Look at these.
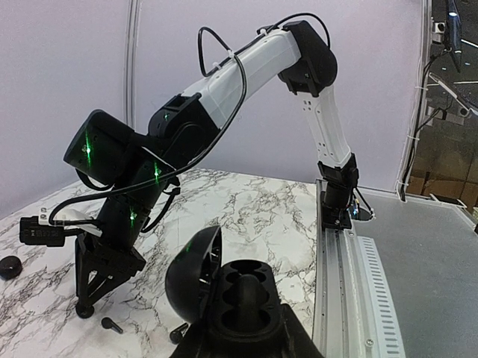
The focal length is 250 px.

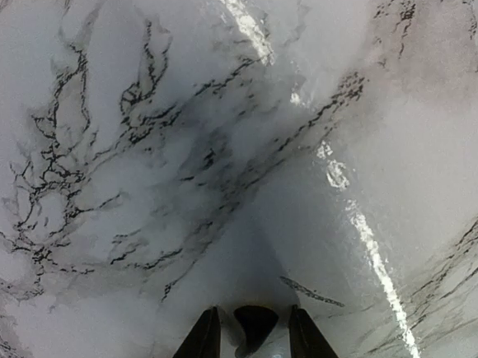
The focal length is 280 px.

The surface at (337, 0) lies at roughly 0.062 m from the camera.
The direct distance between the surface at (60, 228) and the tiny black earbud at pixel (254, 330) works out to 0.082 m.
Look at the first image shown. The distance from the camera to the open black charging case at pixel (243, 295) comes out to 0.077 m.
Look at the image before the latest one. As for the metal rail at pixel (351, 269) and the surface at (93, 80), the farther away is the surface at (93, 80).
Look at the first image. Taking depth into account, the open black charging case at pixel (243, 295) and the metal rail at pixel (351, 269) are 0.388 m apart.
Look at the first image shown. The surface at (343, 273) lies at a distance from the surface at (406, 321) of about 0.139 m.
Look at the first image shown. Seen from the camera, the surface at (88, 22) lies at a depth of 0.593 m.
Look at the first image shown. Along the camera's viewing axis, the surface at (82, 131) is 0.218 m out.
